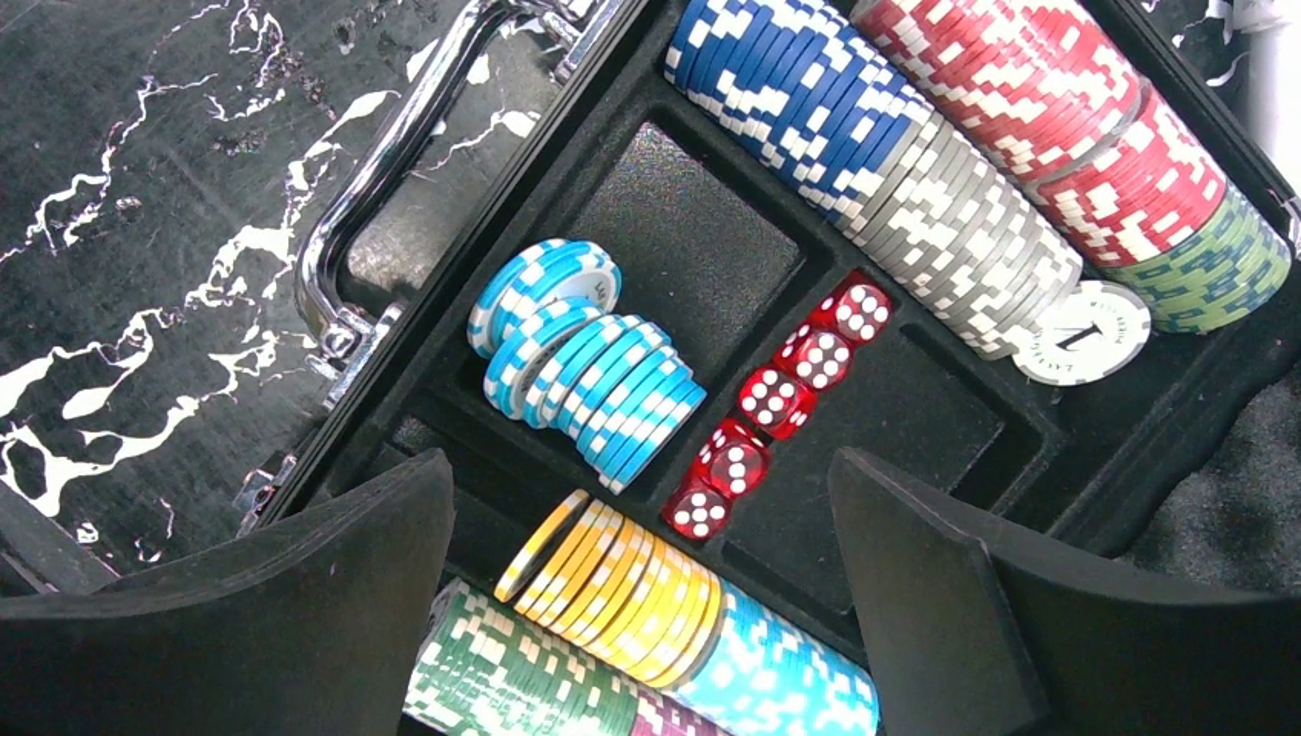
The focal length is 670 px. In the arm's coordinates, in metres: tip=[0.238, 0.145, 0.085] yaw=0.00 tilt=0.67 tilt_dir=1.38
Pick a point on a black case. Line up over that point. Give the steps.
Black case: pixel (629, 175)
Where the gripper would land: (628, 426)
Gap right in the picture ≈ 0.006 m
Gap up in the picture ≈ 0.066 m
Picture right, in the arm's axes = (cos(yaw), sin(yaw)) = (cos(0.00), sin(0.00)) = (1.000, 0.000)
Picture up, in the arm's axes = (-sin(yaw), cos(yaw)) = (0.000, 1.000)
Move = gap right · picture right + gap up · picture up = 0.006 · (1.000, 0.000) + 0.066 · (0.000, 1.000) = (0.006, 0.066) m
New position = tip + move = (0.238, 0.145) + (0.006, 0.066) = (0.244, 0.211) m
Length of the move = √(0.006² + 0.066²) = 0.066 m
Lined up before moving (within 0.02 m)? 0.066 ≥ 0.02, so no
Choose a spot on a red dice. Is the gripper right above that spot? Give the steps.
Red dice: pixel (778, 402)
Where the gripper would land: (628, 426)
Gap right in the picture ≈ 0.047 m
Gap up in the picture ≈ 0.000 m
Picture right, in the arm's axes = (cos(yaw), sin(yaw)) = (cos(0.00), sin(0.00)) = (1.000, 0.000)
Picture up, in the arm's axes = (-sin(yaw), cos(yaw)) = (0.000, 1.000)
Move = gap right · picture right + gap up · picture up = 0.047 · (1.000, 0.000) + 0.000 · (0.000, 1.000) = (0.047, 0.000) m
New position = tip + move = (0.238, 0.145) + (0.047, 0.000) = (0.285, 0.145) m
Length of the move = √(0.047² + 0.000²) = 0.047 m
Lined up (within 0.02 m)? 0.047 ≥ 0.02, so no
